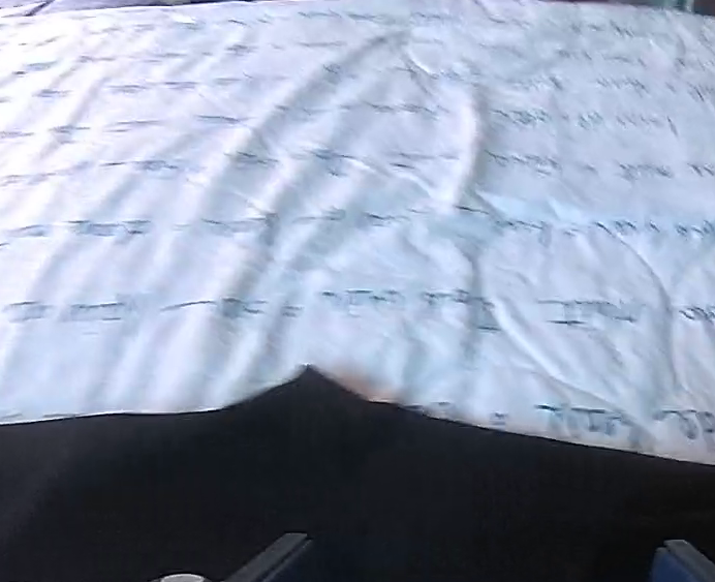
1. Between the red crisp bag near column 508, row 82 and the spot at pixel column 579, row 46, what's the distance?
Not in frame
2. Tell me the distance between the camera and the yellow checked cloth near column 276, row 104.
Yellow checked cloth not visible
3. What's the distance from my viewpoint to the white bedspread near column 400, row 214?
0.378 m
